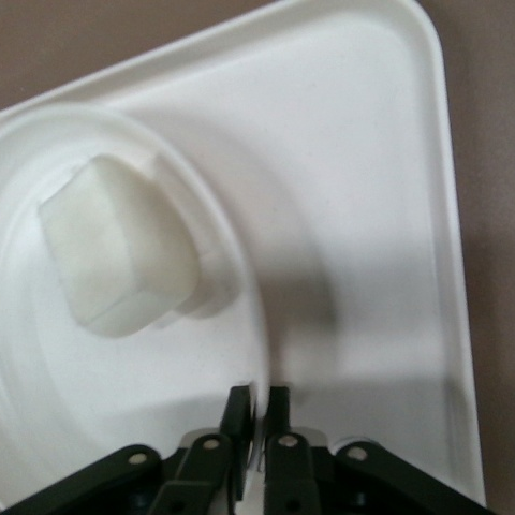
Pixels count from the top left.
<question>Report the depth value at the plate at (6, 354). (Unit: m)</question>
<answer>0.227m</answer>
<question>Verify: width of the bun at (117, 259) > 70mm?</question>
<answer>nope</answer>
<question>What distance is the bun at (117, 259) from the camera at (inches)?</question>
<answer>6.0in</answer>
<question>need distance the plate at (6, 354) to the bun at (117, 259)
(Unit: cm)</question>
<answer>13.1cm</answer>
